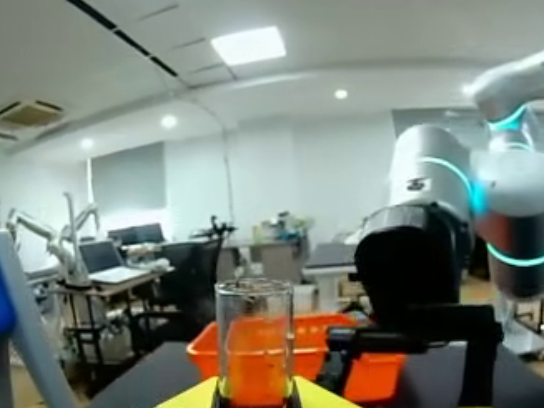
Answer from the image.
Input: does the surface at (14, 149) sit closer to the lens than the surface at (208, 348) does
Return a boolean.
Output: False
Input: does the surface at (291, 212) sit closer to the lens than the surface at (217, 0) does
Return a boolean.
Output: False
Input: does the surface at (255, 114) sit closer to the lens than the surface at (19, 119) does
Return a boolean.
Output: False
Input: Judging from the image, how far is the surface at (208, 348) from the surface at (255, 114), in m?
Output: 4.72 m
Input: Guess how far the surface at (24, 350) is from the lens. Use m.
Output: 0.19 m
Input: dist the surface at (291, 212) to the surface at (14, 149), in m?
Output: 4.31 m
